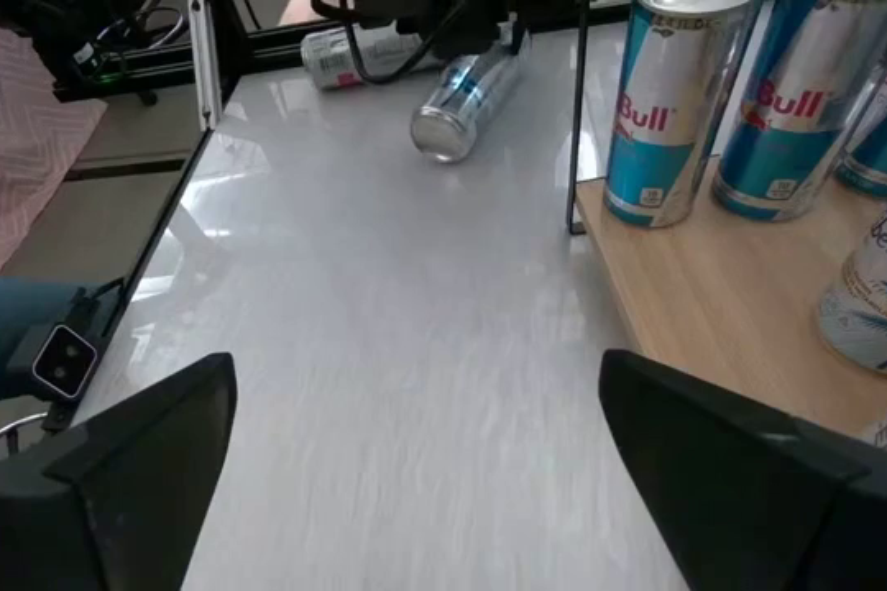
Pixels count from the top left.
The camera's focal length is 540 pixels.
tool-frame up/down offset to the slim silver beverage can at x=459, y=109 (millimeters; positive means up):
45
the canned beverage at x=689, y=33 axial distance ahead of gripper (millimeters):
161
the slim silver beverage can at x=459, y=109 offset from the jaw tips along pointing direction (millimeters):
383
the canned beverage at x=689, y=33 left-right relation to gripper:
right
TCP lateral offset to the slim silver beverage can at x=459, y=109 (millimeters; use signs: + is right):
65
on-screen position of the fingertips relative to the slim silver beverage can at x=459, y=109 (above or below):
below
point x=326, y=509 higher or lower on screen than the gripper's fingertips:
lower
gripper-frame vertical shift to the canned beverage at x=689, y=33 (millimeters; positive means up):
82
